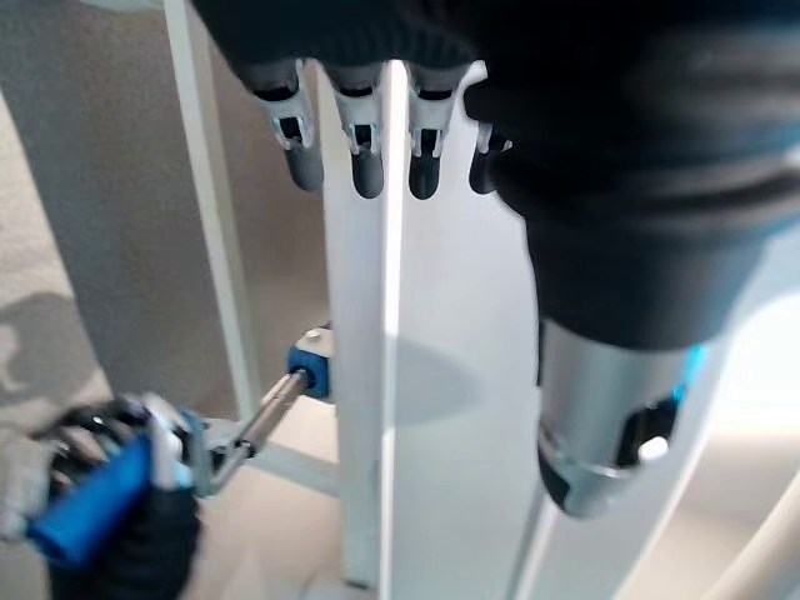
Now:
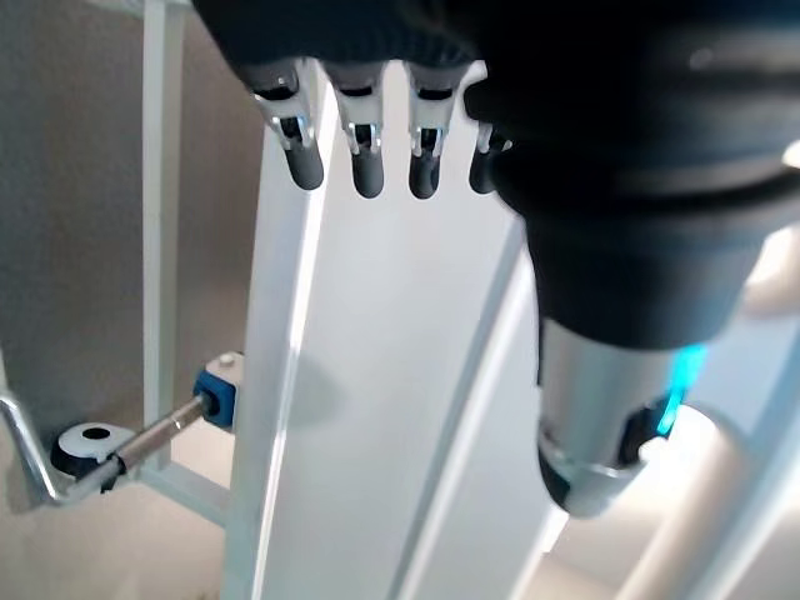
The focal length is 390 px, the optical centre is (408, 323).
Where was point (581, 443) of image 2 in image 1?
on the gripper
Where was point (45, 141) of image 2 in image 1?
[96, 159]
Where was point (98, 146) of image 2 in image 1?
[143, 155]
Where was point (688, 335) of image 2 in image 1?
on the gripper
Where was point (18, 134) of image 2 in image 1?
[70, 156]
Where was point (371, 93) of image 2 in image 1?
on the gripper
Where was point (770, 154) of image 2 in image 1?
on the gripper
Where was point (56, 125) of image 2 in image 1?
[103, 141]
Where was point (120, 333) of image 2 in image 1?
[198, 333]
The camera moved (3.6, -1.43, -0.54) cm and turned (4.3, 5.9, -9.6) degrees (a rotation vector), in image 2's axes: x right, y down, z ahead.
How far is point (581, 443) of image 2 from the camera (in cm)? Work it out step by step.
In image 1: it moves with the camera, so can't triangulate
Depth ≈ 7.7 cm
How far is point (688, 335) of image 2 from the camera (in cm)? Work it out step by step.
In image 1: it moves with the camera, so can't triangulate
Depth ≈ 6.0 cm
